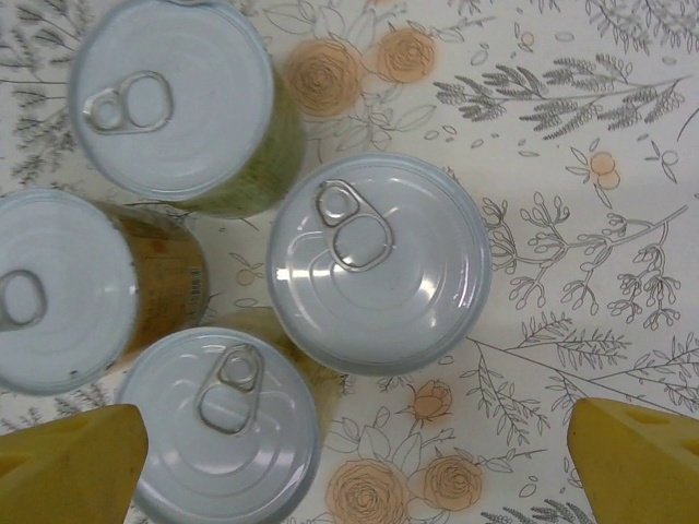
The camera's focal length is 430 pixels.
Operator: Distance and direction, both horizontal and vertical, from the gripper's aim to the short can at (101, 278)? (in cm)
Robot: 8.9 cm left and 0.3 cm up.
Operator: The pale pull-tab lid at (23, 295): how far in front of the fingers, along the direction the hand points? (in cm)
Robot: I'd say 6.5 cm.
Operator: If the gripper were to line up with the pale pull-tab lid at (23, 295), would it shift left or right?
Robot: Left for the pale pull-tab lid at (23, 295).
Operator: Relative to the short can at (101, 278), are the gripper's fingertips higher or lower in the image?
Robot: In the image, the gripper's fingertips appear lower than the short can at (101, 278).
